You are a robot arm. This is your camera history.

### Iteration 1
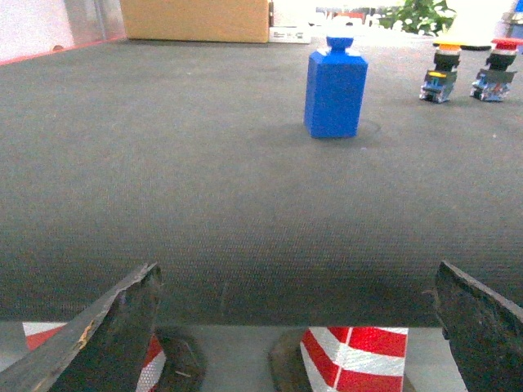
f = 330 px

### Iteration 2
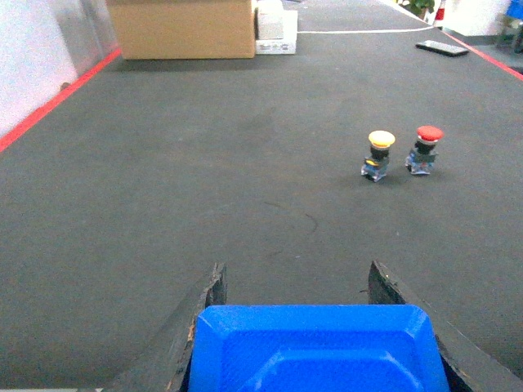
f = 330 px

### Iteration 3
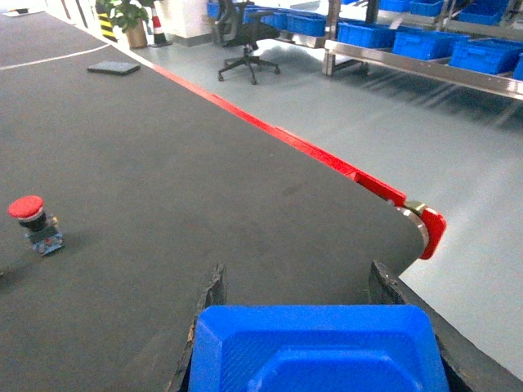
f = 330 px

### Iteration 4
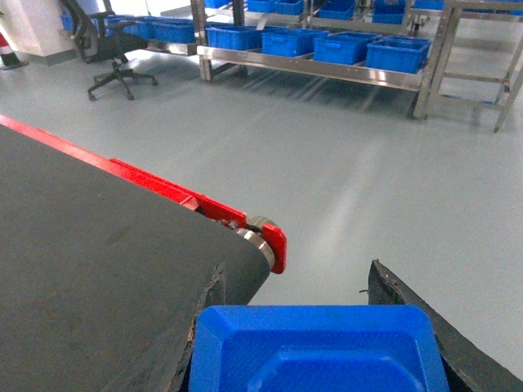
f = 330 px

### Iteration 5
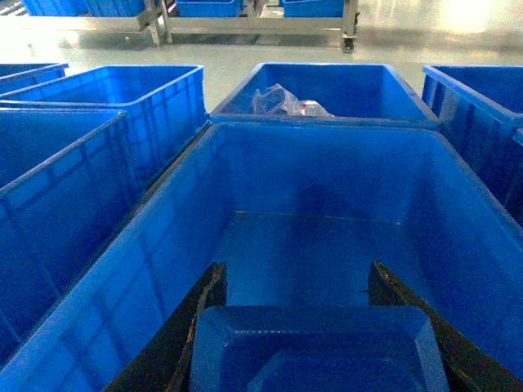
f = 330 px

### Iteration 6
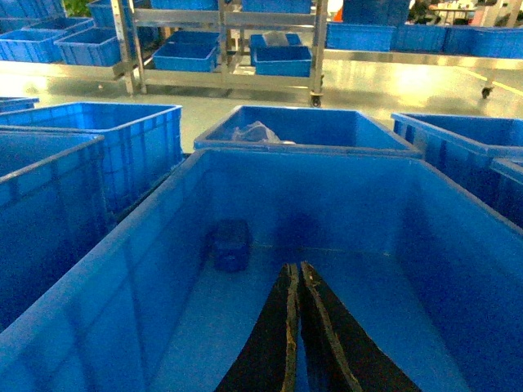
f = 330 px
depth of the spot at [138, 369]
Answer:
approx. 26.7 cm
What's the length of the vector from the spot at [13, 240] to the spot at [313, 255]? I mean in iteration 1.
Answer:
approx. 17.5 cm
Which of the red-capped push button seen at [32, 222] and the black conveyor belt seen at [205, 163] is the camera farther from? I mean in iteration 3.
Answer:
the black conveyor belt
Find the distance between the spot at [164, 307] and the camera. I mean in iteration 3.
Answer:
approx. 39.0 cm
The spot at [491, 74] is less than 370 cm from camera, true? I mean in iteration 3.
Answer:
yes
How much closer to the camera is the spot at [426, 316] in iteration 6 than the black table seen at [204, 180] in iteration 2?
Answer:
19.7 cm
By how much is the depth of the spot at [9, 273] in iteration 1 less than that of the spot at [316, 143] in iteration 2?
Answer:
49.2 cm
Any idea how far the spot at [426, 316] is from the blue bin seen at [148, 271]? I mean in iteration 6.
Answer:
approx. 32.1 cm
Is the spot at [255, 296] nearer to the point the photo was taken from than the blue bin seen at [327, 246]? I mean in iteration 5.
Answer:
yes
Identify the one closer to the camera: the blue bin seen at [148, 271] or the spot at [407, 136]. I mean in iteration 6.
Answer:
the blue bin seen at [148, 271]
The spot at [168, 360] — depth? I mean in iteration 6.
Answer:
approx. 33.1 cm
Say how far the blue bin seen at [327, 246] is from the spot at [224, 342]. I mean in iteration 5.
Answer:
approx. 42.4 cm
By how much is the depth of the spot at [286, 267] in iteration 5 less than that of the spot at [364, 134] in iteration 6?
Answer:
34.6 cm
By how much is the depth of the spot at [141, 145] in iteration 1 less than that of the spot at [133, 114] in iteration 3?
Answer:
52.5 cm
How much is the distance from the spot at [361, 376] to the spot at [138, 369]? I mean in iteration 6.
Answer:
approx. 26.1 cm
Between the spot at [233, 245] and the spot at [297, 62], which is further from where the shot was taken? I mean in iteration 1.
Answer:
the spot at [297, 62]
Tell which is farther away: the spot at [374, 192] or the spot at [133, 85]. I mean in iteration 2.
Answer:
the spot at [133, 85]
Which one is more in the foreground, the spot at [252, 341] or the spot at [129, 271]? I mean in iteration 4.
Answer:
the spot at [252, 341]
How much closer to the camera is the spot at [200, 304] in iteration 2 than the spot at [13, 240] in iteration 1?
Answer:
11.8 cm
